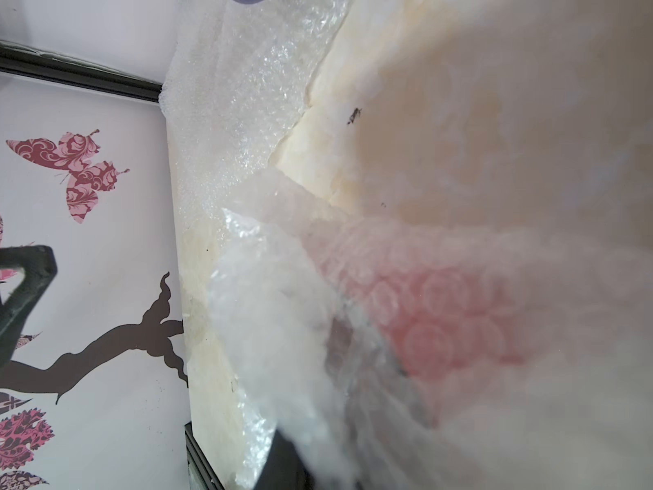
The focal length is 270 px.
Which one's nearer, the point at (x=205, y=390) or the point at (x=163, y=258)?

The point at (x=205, y=390)

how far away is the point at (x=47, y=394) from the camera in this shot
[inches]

About 18.7 inches

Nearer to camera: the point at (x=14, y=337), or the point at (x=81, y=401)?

The point at (x=14, y=337)

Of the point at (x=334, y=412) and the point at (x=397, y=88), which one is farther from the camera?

The point at (x=397, y=88)

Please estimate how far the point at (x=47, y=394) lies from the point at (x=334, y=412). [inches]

About 26.9 inches

